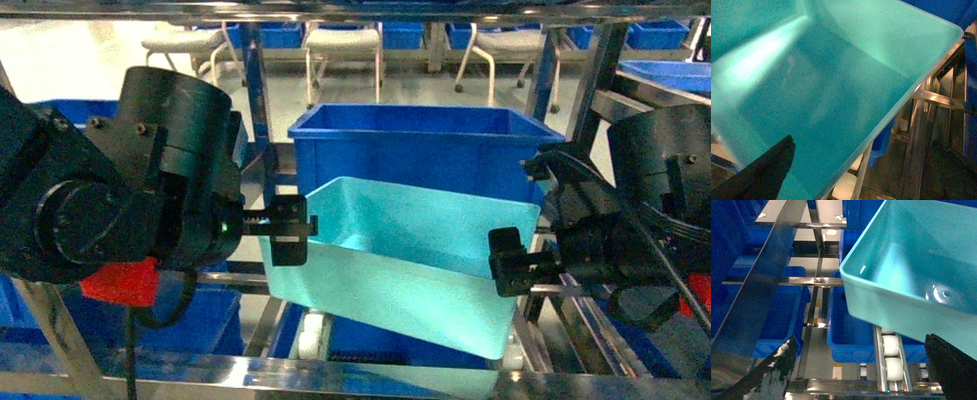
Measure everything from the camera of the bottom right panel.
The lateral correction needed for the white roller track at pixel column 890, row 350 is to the right.
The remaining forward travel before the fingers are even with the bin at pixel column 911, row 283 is 25 centimetres.
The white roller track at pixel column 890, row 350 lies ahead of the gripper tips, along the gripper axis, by 10 centimetres.
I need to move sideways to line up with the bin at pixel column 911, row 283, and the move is 13 centimetres right.
